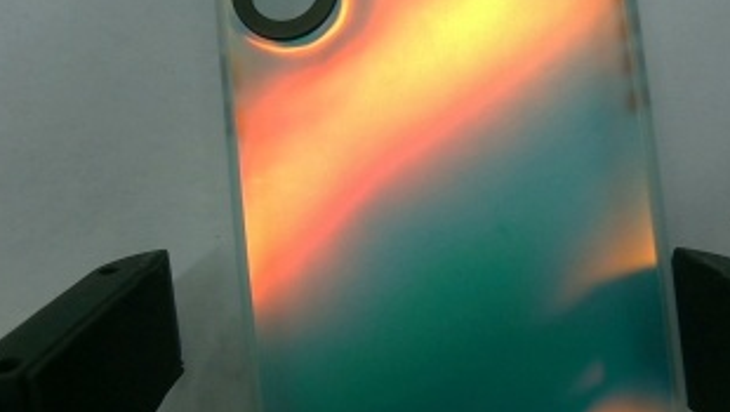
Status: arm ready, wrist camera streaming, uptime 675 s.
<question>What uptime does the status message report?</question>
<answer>675 s</answer>
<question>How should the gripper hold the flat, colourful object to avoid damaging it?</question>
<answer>Gently, by its side edges</answer>
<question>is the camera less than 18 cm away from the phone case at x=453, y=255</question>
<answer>Yes</answer>
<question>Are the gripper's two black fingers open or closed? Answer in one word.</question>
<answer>Open</answer>
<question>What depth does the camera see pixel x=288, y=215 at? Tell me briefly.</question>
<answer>Roughly 10.1 cm.</answer>
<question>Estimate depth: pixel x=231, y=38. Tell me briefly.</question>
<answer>Depth: 10.6 cm.</answer>
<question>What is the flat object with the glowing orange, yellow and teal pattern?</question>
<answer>It looks like a phone case or the back of a phone.</answer>
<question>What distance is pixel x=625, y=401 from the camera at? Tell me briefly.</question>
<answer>9.4 cm, roughly.</answer>
